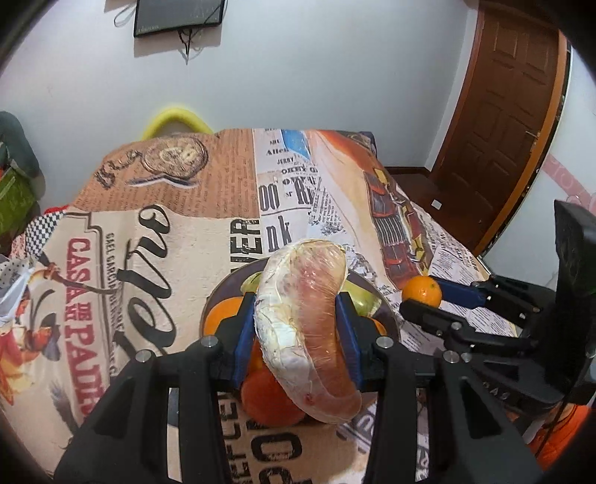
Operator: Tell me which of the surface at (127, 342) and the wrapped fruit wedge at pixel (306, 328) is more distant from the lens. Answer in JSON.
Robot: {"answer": "surface at (127, 342)"}
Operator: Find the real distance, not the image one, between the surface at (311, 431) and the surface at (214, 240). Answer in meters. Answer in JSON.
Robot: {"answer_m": 0.244}
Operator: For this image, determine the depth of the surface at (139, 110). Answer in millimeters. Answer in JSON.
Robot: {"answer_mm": 754}
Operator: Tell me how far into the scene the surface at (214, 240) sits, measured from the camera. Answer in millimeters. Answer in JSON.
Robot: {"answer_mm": 283}
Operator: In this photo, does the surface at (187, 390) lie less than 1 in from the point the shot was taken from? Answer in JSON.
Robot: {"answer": false}
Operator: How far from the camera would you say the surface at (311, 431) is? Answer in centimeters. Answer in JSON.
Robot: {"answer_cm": 14.1}
